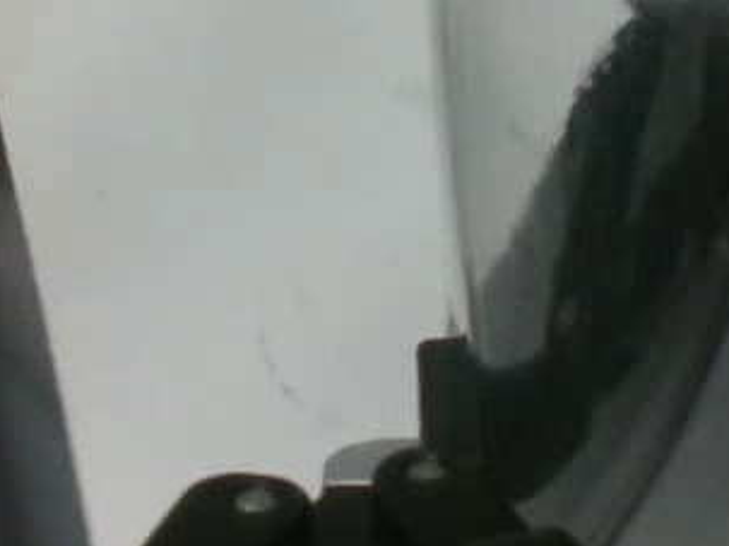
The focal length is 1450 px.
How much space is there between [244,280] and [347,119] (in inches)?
3.08

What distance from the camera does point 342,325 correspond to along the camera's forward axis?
0.560 meters

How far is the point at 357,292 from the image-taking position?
560 millimetres

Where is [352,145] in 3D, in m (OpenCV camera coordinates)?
(-0.005, -0.051, 0.582)

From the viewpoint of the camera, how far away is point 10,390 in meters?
0.931

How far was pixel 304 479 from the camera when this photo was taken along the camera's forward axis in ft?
1.804

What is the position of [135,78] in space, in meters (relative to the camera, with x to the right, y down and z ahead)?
(-0.105, -0.090, 0.668)

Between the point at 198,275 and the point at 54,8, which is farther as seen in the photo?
the point at 54,8

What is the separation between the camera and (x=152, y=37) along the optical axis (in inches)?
26.34

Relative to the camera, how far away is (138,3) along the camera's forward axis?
0.681m

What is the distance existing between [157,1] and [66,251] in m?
0.123

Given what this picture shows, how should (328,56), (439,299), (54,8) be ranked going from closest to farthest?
(439,299) < (328,56) < (54,8)

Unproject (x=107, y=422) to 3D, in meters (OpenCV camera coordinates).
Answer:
(-0.107, 0.061, 0.618)

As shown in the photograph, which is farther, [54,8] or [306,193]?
[54,8]

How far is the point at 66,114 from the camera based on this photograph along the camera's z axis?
69.0 centimetres

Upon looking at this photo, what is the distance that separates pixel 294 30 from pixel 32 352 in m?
0.435

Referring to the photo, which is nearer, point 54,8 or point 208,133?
point 208,133

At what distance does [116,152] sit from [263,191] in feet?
0.306

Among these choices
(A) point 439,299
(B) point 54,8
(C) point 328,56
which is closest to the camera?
(A) point 439,299

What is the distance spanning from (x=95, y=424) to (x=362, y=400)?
0.136 metres

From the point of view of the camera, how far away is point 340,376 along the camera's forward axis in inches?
21.79

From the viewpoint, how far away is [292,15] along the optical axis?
62.1cm

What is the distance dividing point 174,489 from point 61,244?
14.2cm
